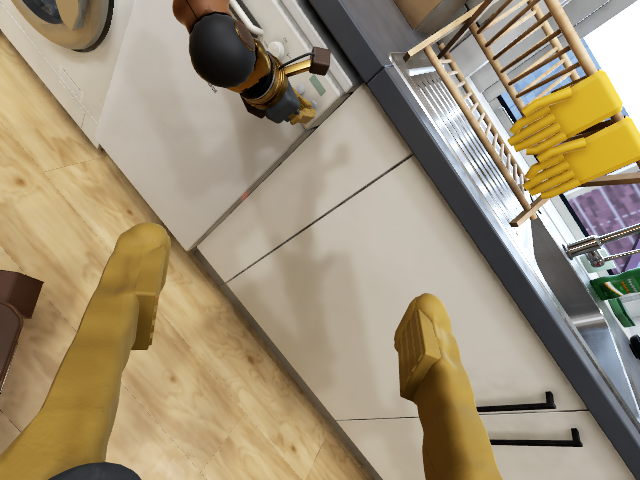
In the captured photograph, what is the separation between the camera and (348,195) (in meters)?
0.633

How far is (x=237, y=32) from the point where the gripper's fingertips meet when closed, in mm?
316

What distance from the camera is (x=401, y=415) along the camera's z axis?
875 millimetres

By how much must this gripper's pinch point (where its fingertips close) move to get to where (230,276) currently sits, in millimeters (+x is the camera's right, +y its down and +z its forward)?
(-267, 93, 830)

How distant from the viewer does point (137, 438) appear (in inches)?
32.02

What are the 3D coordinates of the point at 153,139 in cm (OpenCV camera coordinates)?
(-44.2, -26.7, 82.4)

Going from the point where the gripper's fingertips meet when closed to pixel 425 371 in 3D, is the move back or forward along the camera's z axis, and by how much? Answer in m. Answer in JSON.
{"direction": "back", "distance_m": 0.029}

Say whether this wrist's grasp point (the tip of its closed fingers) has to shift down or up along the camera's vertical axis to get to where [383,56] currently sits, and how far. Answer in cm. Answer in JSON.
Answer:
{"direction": "up", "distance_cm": 31.2}

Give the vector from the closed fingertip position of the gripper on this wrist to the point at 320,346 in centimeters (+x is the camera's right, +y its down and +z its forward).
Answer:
(1.3, 29.1, 77.4)

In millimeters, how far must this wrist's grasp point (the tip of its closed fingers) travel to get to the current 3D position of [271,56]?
377

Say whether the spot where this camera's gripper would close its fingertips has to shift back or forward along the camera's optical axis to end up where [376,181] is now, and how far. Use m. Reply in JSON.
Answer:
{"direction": "forward", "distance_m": 0.457}

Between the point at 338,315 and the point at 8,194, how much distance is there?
37.47 inches

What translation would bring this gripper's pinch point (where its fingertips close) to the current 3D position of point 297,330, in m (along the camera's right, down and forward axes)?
(-0.056, 0.249, 0.792)

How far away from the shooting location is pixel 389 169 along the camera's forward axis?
1.992 feet

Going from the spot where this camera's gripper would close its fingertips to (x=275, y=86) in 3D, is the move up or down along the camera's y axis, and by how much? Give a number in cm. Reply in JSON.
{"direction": "up", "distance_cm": 22.1}

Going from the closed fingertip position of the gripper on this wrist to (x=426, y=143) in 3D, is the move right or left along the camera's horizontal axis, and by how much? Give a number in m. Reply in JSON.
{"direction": "right", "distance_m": 0.183}

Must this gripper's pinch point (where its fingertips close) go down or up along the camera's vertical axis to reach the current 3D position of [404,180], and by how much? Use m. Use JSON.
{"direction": "up", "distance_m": 0.129}

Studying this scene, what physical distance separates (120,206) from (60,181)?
167 mm

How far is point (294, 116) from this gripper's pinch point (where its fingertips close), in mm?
394

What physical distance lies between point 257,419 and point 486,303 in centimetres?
83.7
